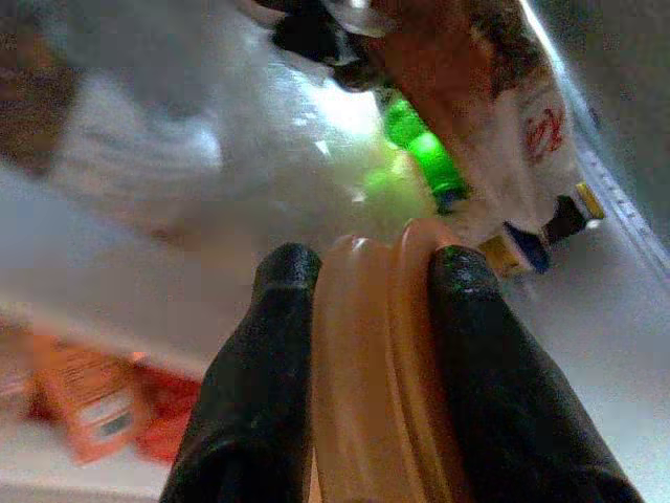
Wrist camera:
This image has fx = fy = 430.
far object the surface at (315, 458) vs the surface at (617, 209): surface at (617, 209)
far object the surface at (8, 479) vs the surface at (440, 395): surface at (8, 479)
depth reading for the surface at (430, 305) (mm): 77
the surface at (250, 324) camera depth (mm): 67
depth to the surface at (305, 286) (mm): 76
